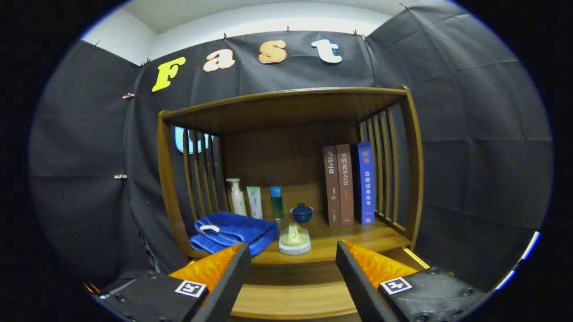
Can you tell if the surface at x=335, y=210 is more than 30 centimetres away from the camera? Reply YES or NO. YES
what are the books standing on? They're standing on a wooden shelf.
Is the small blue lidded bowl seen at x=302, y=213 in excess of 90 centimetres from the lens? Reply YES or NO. NO
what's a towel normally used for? drying things off
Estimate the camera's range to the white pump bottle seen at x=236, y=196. 59.0 centimetres
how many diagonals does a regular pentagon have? A regular pentagon has five diagonals.
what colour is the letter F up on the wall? The letter F is yellow.
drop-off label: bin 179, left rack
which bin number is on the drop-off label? bin 179
